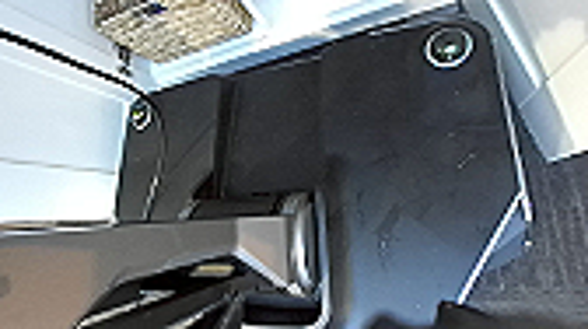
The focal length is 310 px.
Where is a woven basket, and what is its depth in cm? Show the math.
Pixel: (169, 22)
Opposite edges: (99, 31), (250, 31)
Apparent size = 250 - 99 = 151 px
Real size ≈ 34.4 cm
Distance = focal length * real size / apparent size = 310 * 34.4 / 151 = 70.6 cm
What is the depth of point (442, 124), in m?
0.391
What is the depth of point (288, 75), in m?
0.555
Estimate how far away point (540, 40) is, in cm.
40.7
